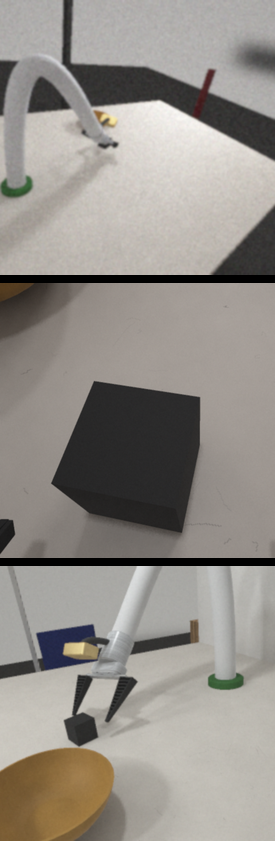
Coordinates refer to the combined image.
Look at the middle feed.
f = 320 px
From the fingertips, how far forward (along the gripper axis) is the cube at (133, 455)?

6 mm.

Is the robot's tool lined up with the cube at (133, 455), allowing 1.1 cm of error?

No.

